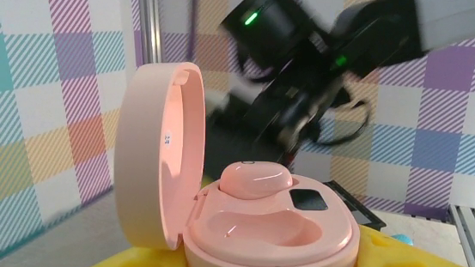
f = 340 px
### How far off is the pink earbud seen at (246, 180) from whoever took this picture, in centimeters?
8.6cm.

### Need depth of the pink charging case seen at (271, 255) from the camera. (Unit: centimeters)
6.0cm.

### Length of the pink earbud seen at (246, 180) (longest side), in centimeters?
2.0cm.

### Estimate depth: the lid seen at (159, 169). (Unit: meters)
0.060m.

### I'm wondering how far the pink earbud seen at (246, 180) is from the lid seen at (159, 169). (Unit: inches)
1.2in.

